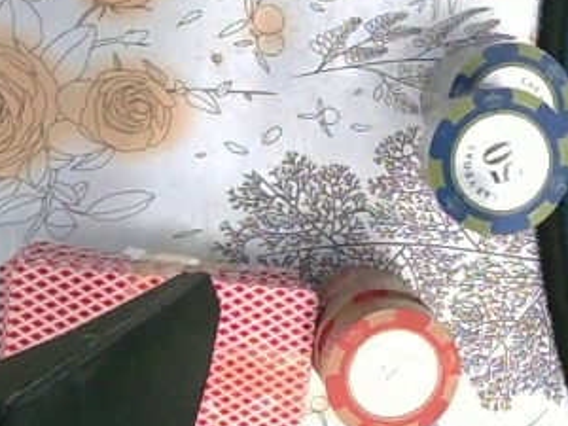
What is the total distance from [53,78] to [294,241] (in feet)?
0.295

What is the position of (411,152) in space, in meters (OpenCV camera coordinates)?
(0.044, -0.021, 0.276)

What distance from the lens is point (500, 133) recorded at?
0.210 m

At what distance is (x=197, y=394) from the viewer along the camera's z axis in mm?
145

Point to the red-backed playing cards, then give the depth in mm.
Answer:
(248, 358), 262 mm

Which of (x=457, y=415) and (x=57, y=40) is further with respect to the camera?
(x=457, y=415)

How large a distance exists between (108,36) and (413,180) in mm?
107

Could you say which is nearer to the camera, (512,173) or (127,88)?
(512,173)

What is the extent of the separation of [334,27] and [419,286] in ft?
0.306

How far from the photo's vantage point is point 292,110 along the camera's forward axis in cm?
27.3

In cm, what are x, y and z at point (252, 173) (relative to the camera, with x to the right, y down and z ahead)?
(-0.9, -1.3, 27.6)

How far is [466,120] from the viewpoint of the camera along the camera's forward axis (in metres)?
0.209

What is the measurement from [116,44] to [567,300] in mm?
174

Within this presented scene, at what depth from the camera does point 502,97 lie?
8.18 inches

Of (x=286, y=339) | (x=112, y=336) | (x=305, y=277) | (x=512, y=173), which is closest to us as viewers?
(x=112, y=336)

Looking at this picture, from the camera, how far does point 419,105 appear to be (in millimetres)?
273

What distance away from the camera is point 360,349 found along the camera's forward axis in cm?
23.7

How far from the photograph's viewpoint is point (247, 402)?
0.265 meters
